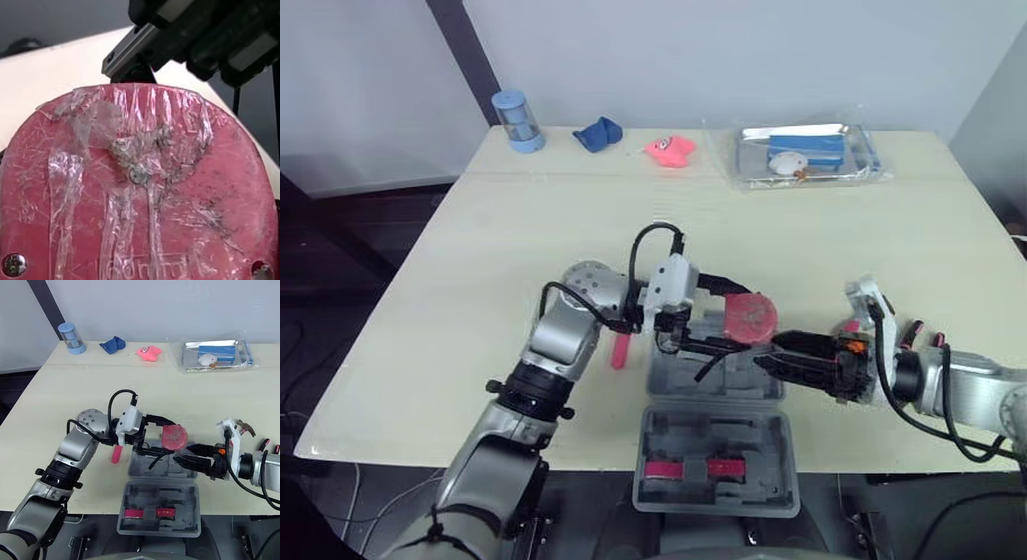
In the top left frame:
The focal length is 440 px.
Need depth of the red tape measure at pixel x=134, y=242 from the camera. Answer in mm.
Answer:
I'd estimate 82 millimeters.
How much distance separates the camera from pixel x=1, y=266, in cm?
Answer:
Somewhere near 7.9 centimeters.
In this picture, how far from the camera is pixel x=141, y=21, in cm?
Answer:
Maybe 15.6 centimeters.
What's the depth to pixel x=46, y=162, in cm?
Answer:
It's about 9.3 centimeters away.
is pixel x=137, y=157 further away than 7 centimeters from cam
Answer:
Yes
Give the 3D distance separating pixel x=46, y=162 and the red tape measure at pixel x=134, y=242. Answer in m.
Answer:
Somewhere around 0.026 meters.
